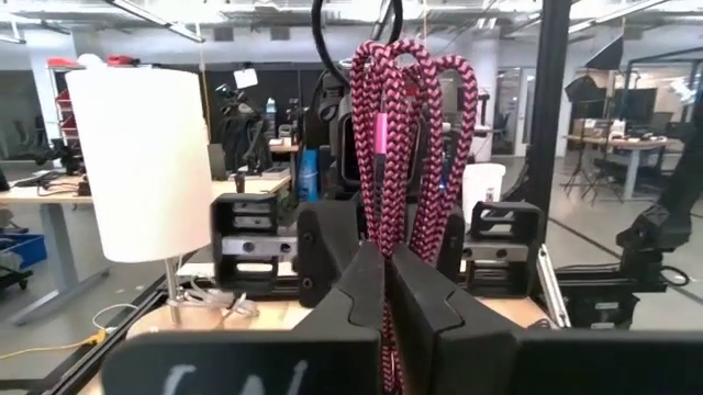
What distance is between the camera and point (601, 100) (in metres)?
4.433

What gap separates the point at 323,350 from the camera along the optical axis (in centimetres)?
3.5

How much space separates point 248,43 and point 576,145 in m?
4.665

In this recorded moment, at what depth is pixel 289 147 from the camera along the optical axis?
3.812m

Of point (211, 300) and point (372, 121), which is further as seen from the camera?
point (211, 300)

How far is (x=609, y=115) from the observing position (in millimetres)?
4370

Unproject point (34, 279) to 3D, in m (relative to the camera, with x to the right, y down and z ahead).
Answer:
(-2.359, 0.580, 2.596)

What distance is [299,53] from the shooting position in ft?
16.068

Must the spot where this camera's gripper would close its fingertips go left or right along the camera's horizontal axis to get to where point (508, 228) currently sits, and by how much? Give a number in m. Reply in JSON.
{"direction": "right", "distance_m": 0.083}

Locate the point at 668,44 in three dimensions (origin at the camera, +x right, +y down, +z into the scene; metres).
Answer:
(3.964, -1.976, 4.451)

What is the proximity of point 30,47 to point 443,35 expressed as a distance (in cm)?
542.0

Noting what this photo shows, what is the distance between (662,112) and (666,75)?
47.4 centimetres

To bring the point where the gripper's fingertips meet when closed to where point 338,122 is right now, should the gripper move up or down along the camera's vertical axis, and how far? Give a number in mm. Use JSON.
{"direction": "up", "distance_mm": 78}

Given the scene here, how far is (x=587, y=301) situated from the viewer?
706mm

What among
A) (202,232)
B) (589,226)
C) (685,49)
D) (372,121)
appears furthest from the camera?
(685,49)

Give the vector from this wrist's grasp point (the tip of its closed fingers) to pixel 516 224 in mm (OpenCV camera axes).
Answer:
(85, -5, 98)

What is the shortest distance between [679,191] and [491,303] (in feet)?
1.311

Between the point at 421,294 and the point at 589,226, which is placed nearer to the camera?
the point at 421,294

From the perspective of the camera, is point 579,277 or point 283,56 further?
point 283,56

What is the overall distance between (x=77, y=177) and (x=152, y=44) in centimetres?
338.5

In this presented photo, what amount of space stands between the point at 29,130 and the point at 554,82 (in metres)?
5.961

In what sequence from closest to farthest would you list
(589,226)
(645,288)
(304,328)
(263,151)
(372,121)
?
(304,328) < (372,121) < (645,288) < (263,151) < (589,226)

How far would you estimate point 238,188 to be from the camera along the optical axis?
1935 millimetres

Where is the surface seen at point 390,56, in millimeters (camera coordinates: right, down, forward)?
(10, -41, 101)

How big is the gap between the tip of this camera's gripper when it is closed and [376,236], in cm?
0.9

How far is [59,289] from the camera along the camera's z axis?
238.9cm

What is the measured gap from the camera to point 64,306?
228.1 centimetres
